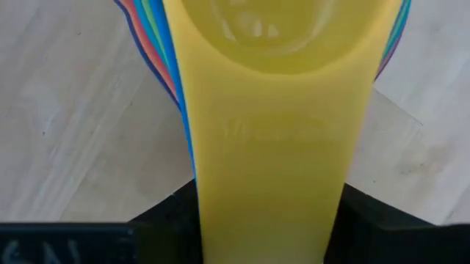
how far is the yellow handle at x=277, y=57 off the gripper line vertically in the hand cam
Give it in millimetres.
Up by 53 mm
